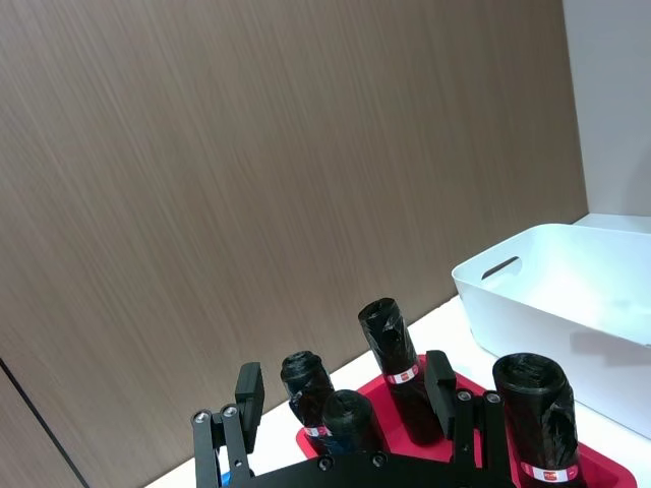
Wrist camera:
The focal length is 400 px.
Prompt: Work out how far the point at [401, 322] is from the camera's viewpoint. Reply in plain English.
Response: It's about 406 mm away.

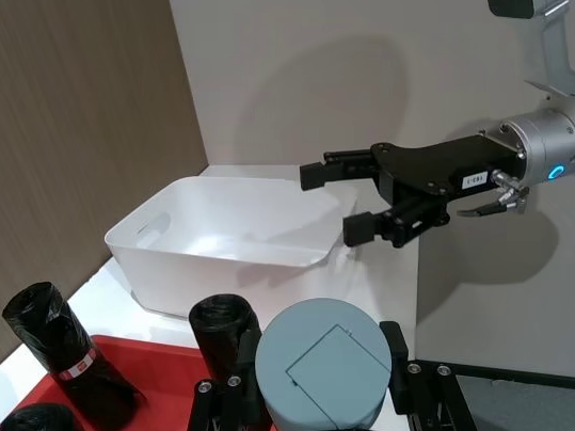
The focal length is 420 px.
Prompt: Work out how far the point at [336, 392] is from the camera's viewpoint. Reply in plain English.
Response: It's about 152 mm away.

